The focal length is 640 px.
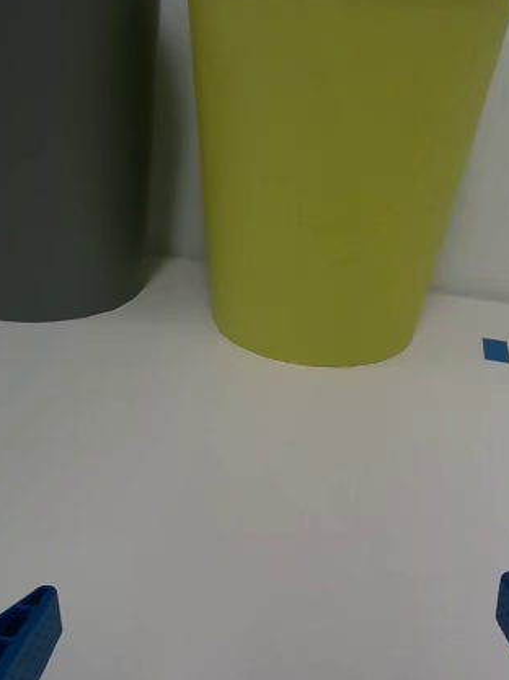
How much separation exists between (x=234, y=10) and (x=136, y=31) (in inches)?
3.99

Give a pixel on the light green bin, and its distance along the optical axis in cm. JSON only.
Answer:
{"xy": [333, 165], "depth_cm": 37.0}

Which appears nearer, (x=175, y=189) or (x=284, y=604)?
(x=284, y=604)

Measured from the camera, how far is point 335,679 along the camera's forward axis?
22.4cm

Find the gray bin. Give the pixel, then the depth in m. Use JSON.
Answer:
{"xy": [28, 134], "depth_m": 0.411}

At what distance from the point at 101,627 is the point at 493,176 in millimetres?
457

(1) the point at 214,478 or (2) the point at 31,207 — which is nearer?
(1) the point at 214,478

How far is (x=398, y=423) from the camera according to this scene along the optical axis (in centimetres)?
38.2

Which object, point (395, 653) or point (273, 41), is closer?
point (395, 653)

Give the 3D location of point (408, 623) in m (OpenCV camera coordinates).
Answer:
(0.063, 0.116, 0.247)

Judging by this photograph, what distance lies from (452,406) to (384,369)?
5.8 centimetres

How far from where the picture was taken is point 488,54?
37.2 centimetres

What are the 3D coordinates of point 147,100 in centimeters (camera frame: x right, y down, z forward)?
(-7.4, -16.6, 47.0)

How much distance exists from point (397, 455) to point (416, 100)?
0.193 metres

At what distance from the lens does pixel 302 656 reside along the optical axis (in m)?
0.232

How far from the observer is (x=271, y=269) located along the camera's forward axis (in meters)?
0.414

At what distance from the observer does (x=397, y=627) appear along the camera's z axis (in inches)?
9.67

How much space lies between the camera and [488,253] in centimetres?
56.0

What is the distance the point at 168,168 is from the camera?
579 millimetres
